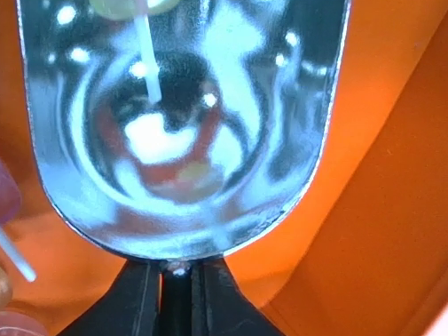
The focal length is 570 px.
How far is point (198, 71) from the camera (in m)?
0.104
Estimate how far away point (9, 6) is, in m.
0.122
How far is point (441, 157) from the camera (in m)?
0.186
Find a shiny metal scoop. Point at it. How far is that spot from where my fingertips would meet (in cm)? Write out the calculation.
Where the fingertips would meet: at (170, 257), depth ≈ 14.9 cm
Shiny metal scoop: at (174, 176), depth ≈ 11.0 cm
Forward = object depth - fingertip depth = 11.0 - 14.9 = -3.9 cm
Right of the fingertips ≈ 0.1 cm
Down from the fingertips ≈ -2.0 cm
Straight-line distance = sqrt(forward^2 + right^2 + down^2) = sqrt((-3.9)^2 + 0.1^2 + (-2.0)^2) = 4.4 cm
